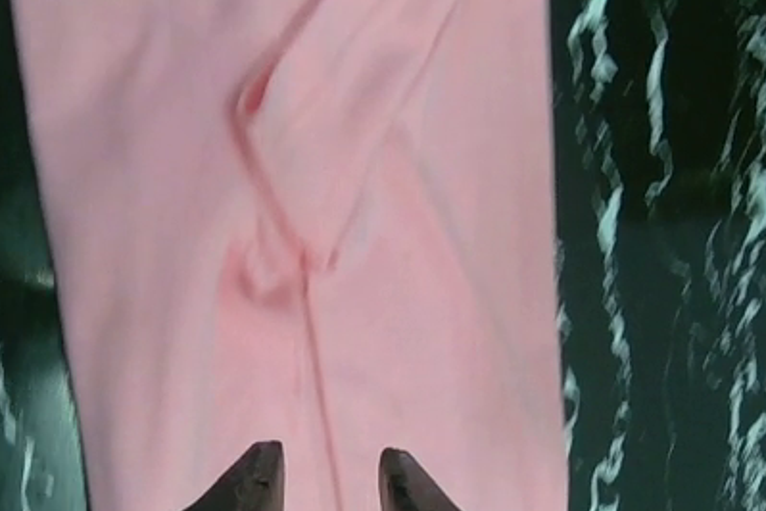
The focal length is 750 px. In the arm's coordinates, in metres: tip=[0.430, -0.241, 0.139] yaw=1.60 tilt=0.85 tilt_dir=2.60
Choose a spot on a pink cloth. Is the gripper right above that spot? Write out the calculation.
Pink cloth: at (288, 100)
Where the gripper would land: (148, 366)
Gap right in the image ≈ 0.052 m
Gap up in the image ≈ 0.089 m
Image right, in the arm's axes = (cos(yaw), sin(yaw)) = (cos(1.60), sin(1.60)) = (-0.029, 1.000)
Image up, in the arm's axes = (-sin(yaw), cos(yaw)) = (-1.000, -0.029)
Move = gap right × image right + gap up × image up = 0.052 × (-0.029, 1.000) + 0.089 × (-1.000, -0.029) = (-0.091, 0.049) m
Target = tip + move = (0.430, -0.241) + (-0.091, 0.049) = (0.339, -0.192) m
Length of the move = √((-0.091)² + 0.049²) = 0.103 m
Lined up (within 0.02 m)? 0.103 ≥ 0.02, so no
